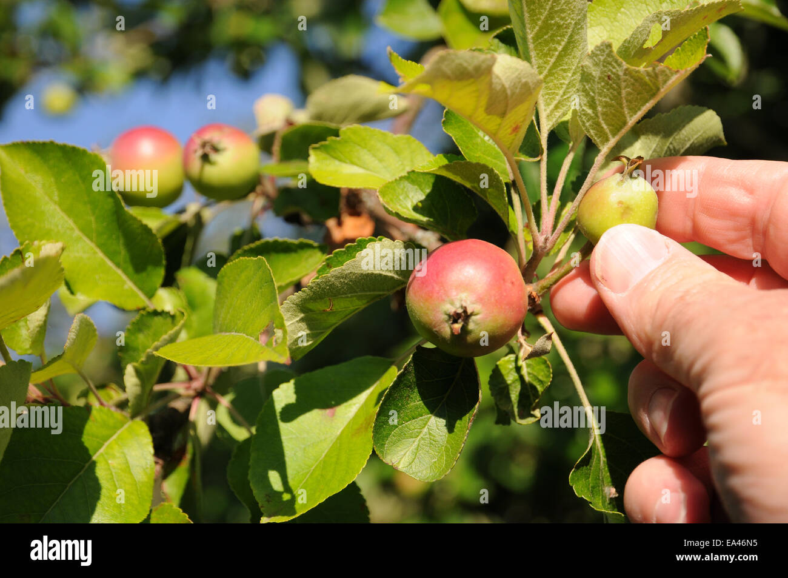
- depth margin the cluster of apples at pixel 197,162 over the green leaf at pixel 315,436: 6 cm.
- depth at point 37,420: 21 cm.
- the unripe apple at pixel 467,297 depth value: 19 cm.
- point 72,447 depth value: 21 cm.
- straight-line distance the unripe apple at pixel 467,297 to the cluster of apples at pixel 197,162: 13 cm.
